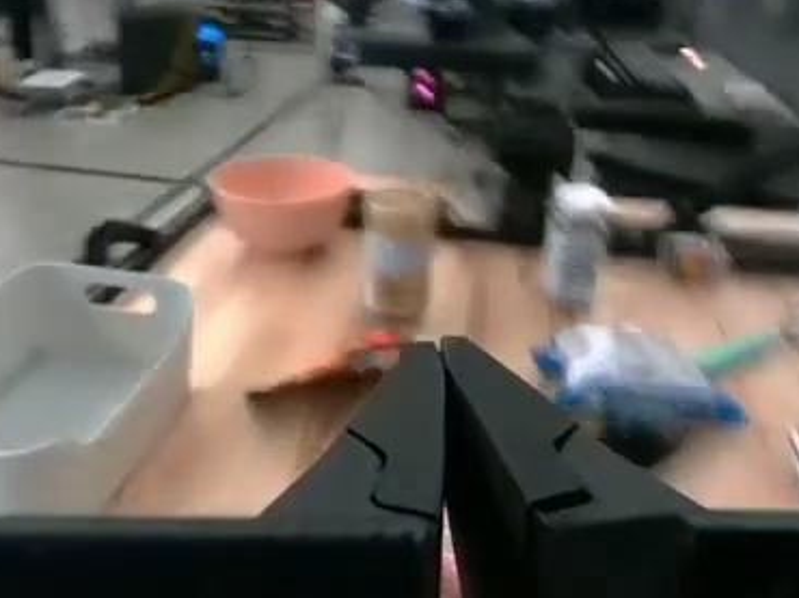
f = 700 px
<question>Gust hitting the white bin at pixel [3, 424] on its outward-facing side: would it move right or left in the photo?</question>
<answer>right</answer>
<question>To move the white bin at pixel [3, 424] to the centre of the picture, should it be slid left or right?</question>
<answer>right</answer>
